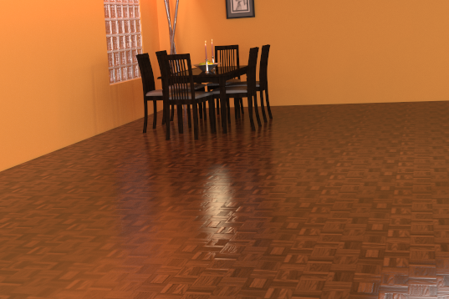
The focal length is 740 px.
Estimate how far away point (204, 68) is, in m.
7.625
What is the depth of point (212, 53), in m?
7.897
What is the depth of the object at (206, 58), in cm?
737.8
